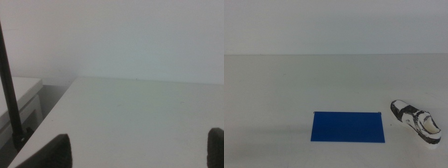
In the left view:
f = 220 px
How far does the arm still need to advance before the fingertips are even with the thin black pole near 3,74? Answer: 30.9 cm
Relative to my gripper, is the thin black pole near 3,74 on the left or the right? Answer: left
